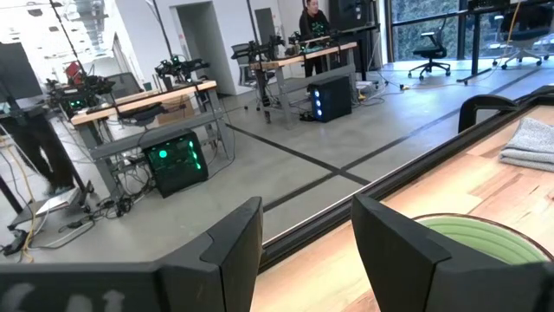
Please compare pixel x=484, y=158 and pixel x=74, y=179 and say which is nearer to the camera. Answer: Pixel x=484, y=158 is nearer.
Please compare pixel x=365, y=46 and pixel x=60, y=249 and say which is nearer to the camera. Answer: Pixel x=60, y=249 is nearer.
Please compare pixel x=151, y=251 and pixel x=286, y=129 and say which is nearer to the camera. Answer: Pixel x=151, y=251 is nearer.
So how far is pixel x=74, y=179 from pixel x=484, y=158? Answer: roughly 3.45 m
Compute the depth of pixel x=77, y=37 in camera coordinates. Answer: It's about 4.13 m away.
